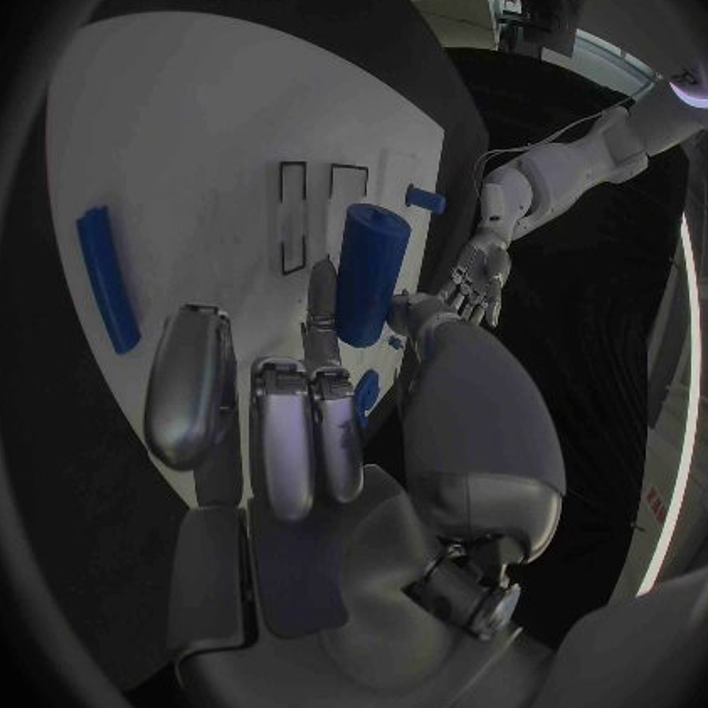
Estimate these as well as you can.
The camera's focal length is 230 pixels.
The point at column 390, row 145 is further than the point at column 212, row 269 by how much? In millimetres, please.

72 millimetres

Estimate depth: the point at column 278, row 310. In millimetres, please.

157 millimetres

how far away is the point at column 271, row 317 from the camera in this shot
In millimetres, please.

154 millimetres

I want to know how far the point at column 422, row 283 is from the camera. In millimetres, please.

377 millimetres

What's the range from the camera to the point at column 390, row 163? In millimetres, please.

186 millimetres

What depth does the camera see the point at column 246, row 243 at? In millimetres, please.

118 millimetres

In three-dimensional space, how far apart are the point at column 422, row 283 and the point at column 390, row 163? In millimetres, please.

215 millimetres

